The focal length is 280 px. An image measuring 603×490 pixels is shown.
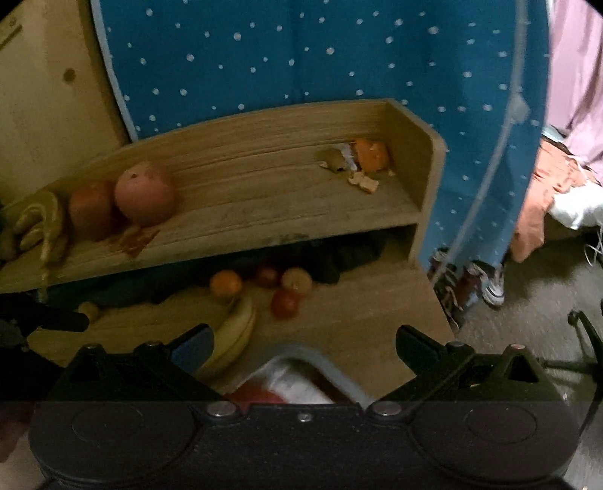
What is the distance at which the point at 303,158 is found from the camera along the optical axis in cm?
29.8

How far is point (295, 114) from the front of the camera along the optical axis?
26.2 cm

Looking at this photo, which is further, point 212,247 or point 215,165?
point 215,165

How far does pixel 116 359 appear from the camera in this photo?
7.2cm

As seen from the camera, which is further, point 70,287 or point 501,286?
point 501,286

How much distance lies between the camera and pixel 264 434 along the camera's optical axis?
46mm

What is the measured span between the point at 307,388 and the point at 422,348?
0.461 ft

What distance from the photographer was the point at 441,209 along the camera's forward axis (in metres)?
0.36

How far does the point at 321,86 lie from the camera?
25.6cm

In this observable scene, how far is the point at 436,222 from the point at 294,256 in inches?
9.35

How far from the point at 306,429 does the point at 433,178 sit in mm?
222

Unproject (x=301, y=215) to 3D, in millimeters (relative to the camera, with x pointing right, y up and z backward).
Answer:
(-3, 40, -252)

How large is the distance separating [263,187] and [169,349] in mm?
221

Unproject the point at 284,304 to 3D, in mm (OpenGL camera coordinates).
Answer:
(-18, -41, -254)

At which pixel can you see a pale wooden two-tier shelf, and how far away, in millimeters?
(430, 181), 216 millimeters

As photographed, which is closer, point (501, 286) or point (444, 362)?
point (444, 362)

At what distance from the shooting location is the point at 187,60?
204mm

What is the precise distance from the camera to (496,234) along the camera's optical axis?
1.142 ft
